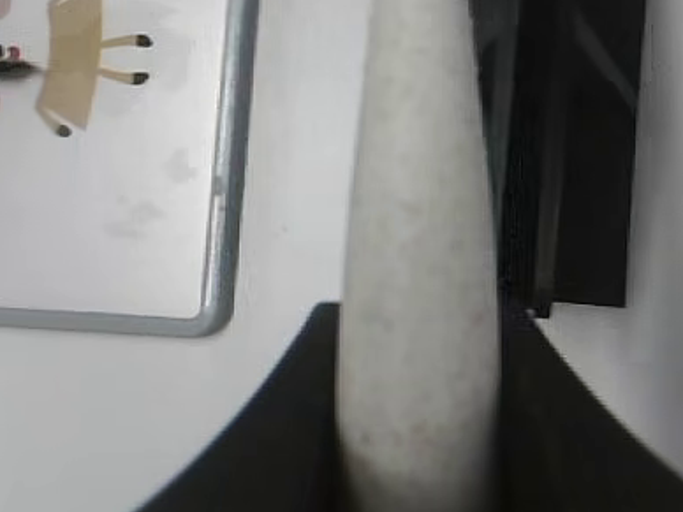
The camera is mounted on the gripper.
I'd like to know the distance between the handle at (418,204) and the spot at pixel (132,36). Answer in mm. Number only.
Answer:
303
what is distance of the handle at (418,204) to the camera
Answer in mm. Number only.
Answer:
98
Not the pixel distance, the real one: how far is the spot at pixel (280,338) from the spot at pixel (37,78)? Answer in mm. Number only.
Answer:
152
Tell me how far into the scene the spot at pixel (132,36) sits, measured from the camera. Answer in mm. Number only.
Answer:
371
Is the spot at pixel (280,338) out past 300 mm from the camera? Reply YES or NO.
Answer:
YES
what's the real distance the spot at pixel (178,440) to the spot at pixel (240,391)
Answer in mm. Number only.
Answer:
33
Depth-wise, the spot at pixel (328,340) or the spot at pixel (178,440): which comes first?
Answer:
spot at pixel (328,340)
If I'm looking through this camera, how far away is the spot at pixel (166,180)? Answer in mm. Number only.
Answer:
368
